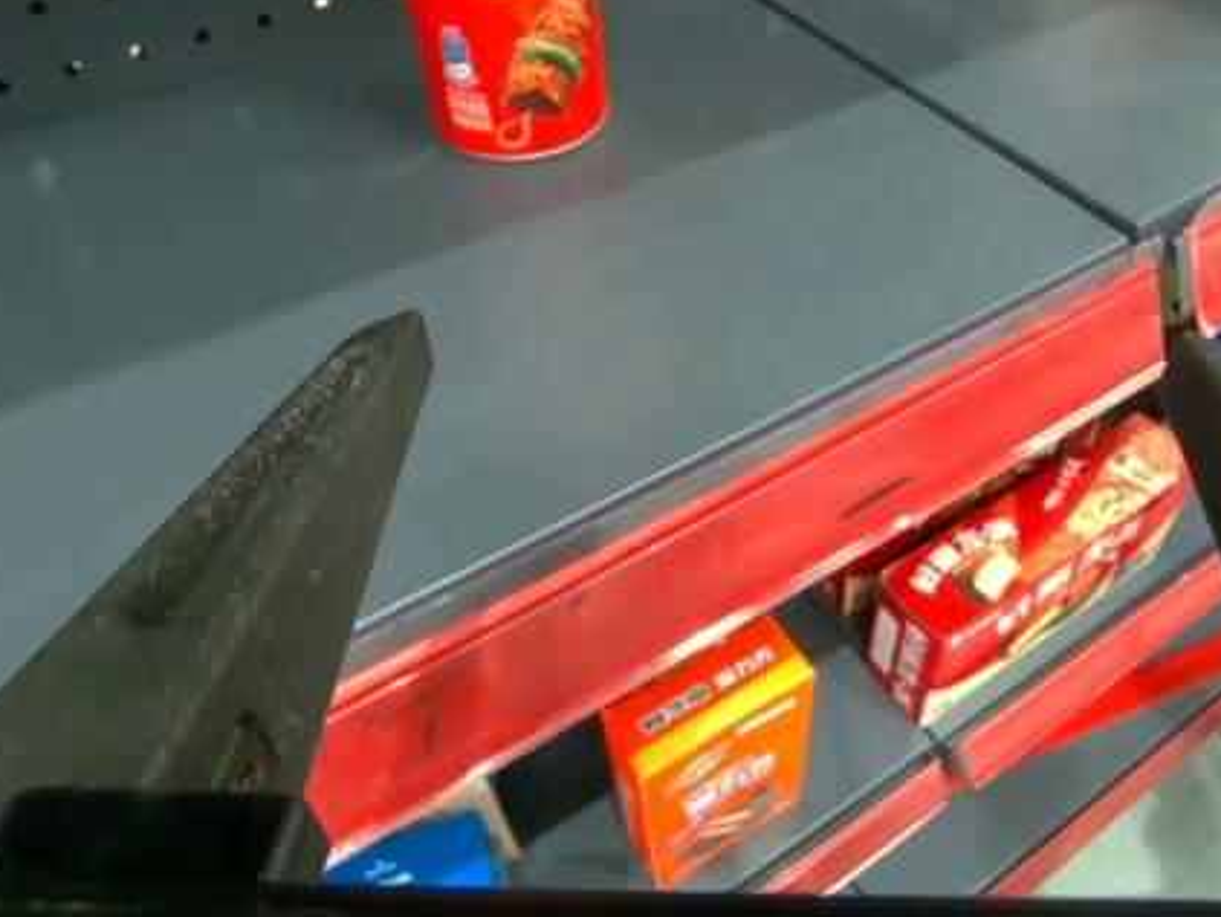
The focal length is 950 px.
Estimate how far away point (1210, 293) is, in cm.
33.8
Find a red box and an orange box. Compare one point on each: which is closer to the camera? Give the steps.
Red box: pixel (1025, 559), depth ≈ 61.3 cm
Orange box: pixel (710, 730), depth ≈ 46.9 cm
Comparison: 46.9 < 61.3
Closer: orange box
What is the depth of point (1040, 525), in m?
0.629
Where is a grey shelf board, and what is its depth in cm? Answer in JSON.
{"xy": [79, 282], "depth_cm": 31.1}
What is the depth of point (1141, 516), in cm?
65.7
